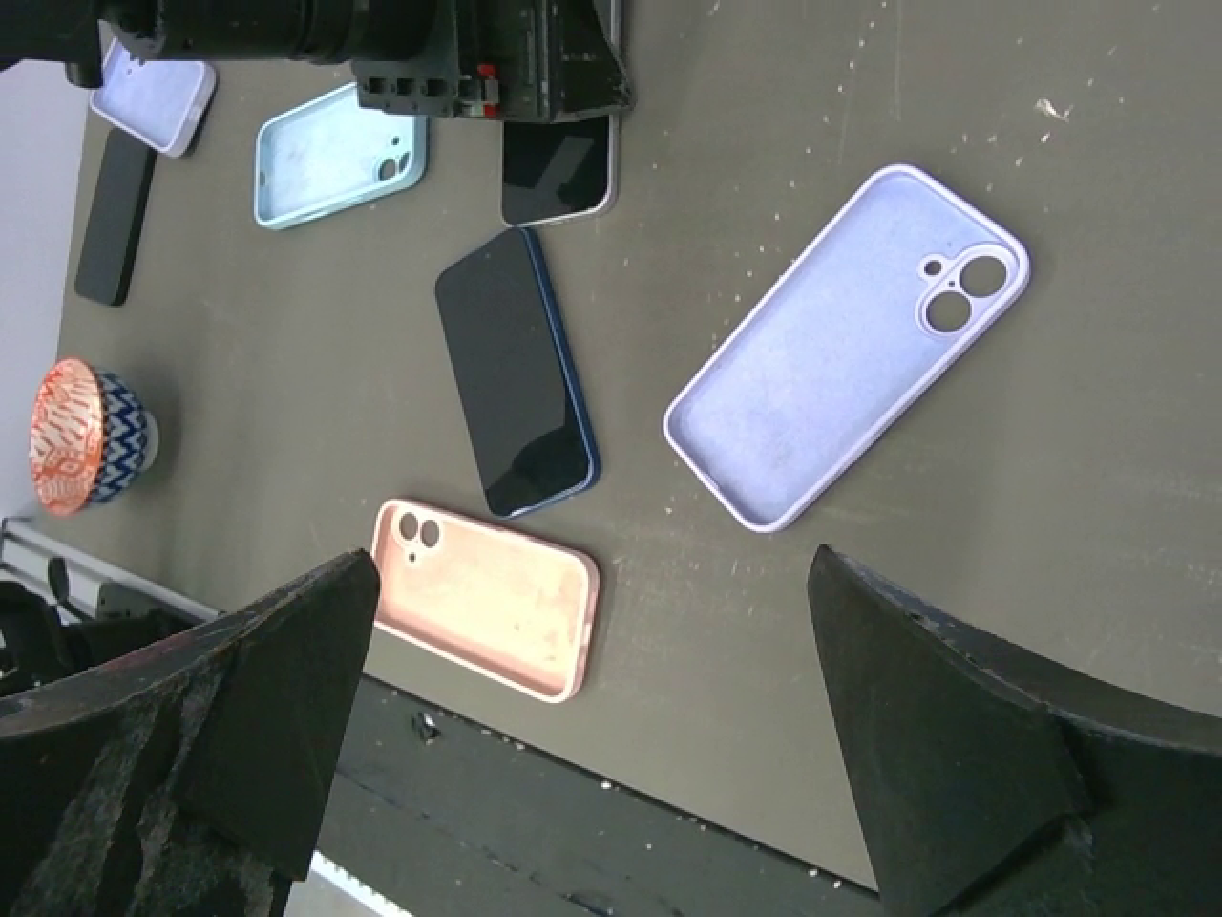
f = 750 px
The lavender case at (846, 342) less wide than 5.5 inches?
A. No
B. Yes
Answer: B
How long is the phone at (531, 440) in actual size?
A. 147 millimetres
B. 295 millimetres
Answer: A
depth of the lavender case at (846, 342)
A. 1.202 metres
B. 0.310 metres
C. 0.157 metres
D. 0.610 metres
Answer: B
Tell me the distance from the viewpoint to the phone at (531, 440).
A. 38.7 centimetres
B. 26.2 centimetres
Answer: A
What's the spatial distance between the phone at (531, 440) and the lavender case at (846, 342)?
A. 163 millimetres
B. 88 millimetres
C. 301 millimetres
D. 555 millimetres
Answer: A
